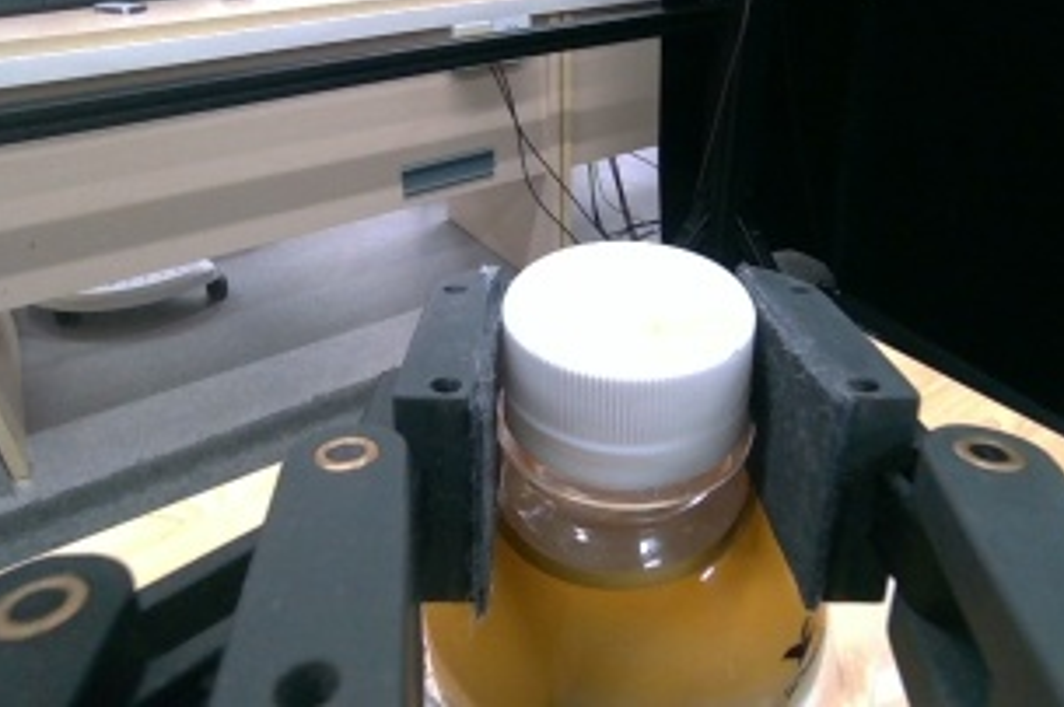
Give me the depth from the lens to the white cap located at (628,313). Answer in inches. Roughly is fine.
approx. 4 in
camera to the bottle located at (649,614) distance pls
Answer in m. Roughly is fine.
approx. 0.09 m
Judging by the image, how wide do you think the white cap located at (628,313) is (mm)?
approx. 27 mm
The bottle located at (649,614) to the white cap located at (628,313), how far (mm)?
approx. 35 mm
